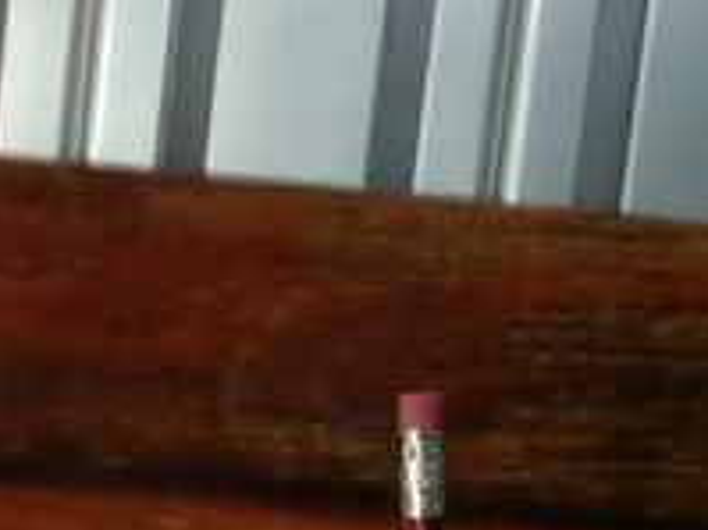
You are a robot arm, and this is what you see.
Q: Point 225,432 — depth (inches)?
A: 12.0 in
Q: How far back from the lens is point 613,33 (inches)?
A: 11.9 in
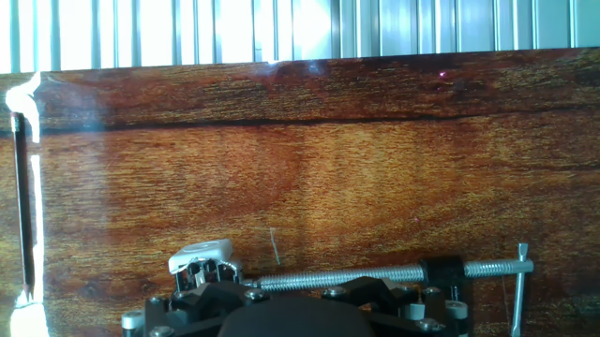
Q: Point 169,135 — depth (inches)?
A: 16.5 in
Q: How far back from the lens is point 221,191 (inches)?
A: 16.5 in
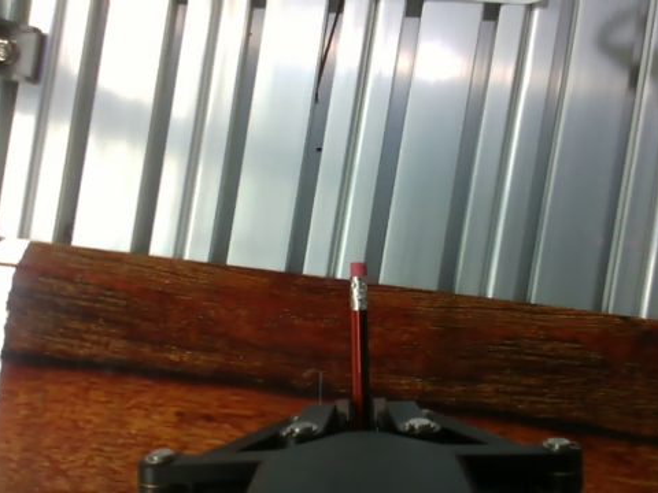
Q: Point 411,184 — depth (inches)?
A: 12.5 in
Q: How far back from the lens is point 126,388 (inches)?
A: 12.7 in
